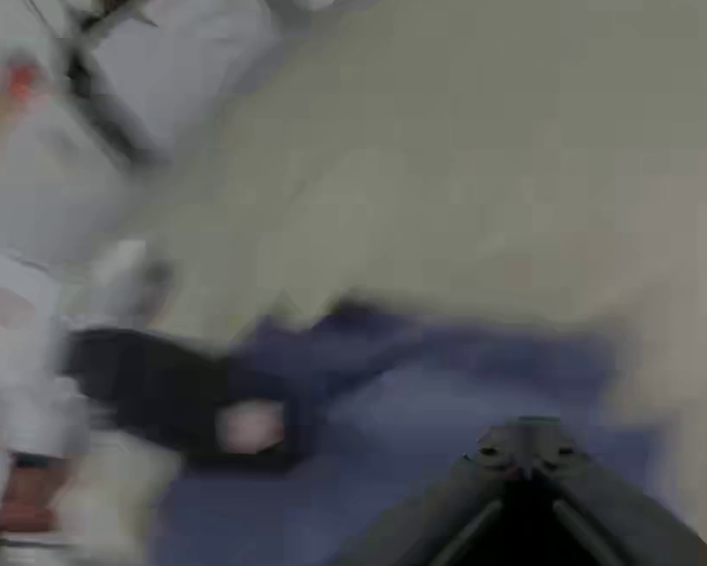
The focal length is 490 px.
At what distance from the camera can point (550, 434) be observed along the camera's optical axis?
97 millimetres

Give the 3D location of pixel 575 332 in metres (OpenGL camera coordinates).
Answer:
(0.102, -0.026, -0.215)

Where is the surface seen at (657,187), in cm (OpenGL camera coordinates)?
(17.0, 5.3, -23.7)

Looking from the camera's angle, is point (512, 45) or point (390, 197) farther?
point (512, 45)

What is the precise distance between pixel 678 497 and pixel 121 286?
0.569 metres

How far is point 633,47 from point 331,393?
1.204 feet

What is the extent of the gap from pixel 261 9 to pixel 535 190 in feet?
4.459

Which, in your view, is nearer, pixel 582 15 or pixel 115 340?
pixel 115 340

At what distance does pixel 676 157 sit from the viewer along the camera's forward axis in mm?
241

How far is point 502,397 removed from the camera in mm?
213

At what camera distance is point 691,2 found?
34.2 centimetres

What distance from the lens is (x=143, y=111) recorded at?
116.5 cm

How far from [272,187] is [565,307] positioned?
358 mm

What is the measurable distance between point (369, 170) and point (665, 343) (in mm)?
294

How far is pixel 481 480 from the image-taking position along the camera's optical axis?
0.087 m

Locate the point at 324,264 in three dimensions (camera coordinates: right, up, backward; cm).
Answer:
(-2.1, 1.3, -36.2)

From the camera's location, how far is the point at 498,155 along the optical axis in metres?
0.336

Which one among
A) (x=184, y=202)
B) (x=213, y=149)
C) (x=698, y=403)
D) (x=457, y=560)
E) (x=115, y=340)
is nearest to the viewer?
(x=457, y=560)

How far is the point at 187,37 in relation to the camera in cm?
120.8

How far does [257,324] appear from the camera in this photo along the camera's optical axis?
0.361 meters

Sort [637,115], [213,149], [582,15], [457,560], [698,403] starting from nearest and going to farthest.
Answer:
[457,560] < [698,403] < [637,115] < [582,15] < [213,149]

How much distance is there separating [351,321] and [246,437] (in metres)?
0.103

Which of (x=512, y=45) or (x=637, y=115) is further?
(x=512, y=45)
